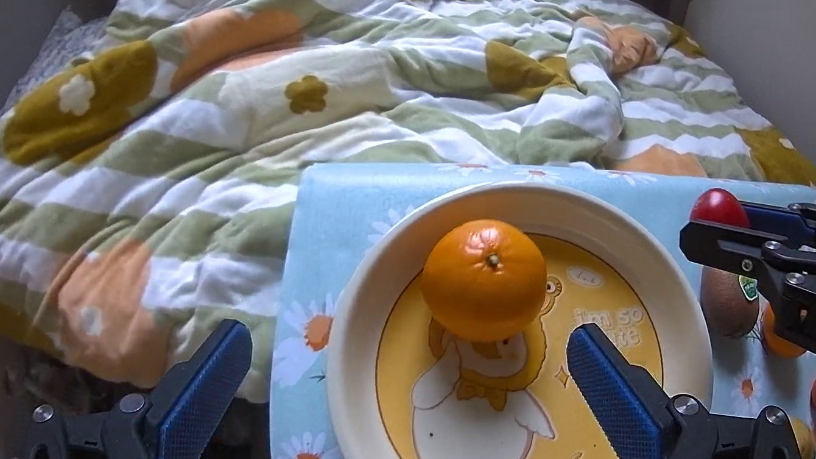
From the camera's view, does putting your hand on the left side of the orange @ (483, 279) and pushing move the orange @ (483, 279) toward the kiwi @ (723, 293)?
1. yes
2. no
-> 1
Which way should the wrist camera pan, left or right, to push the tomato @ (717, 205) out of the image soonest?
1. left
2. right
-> 1
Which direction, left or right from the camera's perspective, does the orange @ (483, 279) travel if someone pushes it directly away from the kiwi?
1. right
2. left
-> 2
